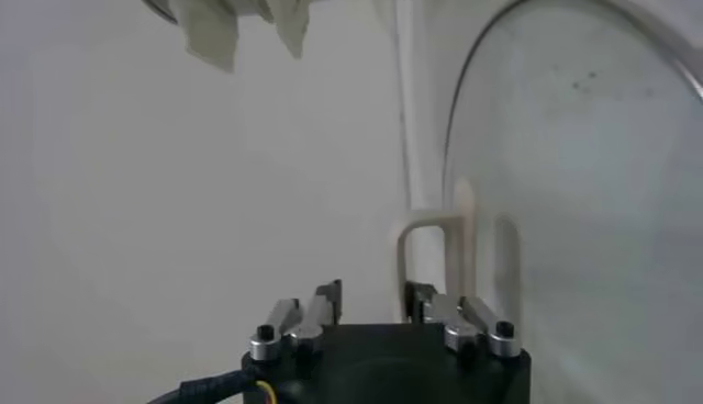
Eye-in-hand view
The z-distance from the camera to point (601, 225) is 6 inches.
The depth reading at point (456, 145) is 14 inches.
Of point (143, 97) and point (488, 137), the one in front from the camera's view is point (488, 137).
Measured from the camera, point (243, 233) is 25 inches away.
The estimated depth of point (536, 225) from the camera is 9 inches.
